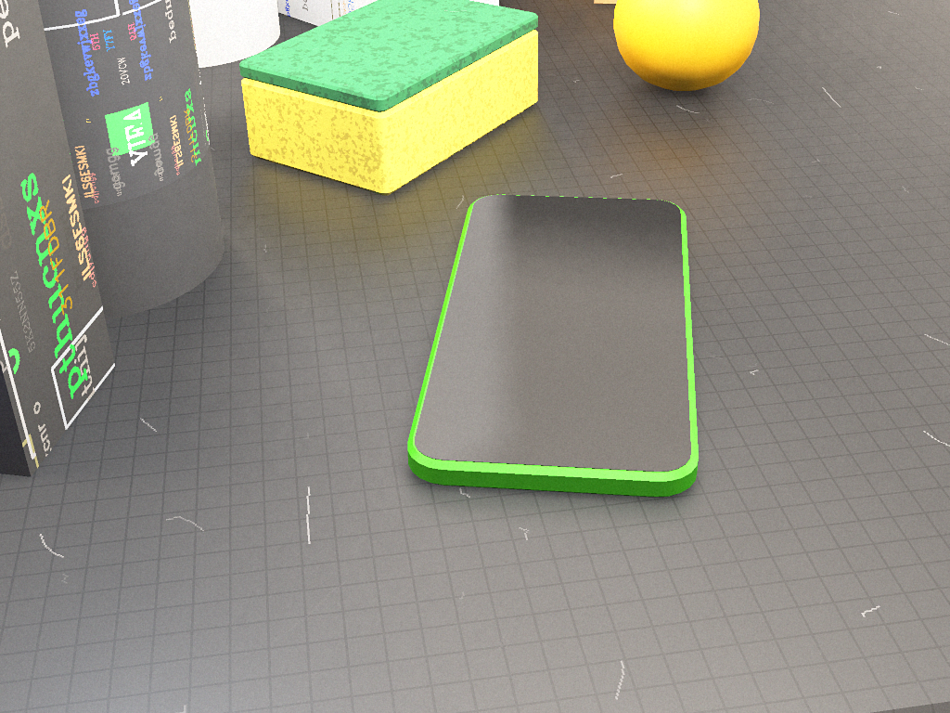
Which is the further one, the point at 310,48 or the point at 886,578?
the point at 310,48

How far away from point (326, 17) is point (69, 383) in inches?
13.08

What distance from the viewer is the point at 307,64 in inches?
19.39

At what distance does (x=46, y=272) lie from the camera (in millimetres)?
345

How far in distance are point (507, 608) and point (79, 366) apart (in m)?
0.150

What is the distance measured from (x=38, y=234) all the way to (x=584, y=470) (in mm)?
157

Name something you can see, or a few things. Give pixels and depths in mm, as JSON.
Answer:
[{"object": "sponge", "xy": [390, 89], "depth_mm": 469}]

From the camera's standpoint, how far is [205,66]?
605 mm

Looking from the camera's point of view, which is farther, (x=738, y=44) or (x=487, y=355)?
(x=738, y=44)

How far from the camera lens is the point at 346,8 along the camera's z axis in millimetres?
627

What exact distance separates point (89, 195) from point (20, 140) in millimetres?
65

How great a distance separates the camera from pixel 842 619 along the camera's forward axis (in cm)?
29.7

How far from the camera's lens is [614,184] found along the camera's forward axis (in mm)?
491

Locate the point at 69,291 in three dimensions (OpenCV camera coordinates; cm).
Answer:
(-11.4, -1.8, 35.8)

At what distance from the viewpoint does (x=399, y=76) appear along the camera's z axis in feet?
1.575

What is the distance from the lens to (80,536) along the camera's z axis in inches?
12.87

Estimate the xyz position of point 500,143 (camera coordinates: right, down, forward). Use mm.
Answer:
(10, -87, 525)
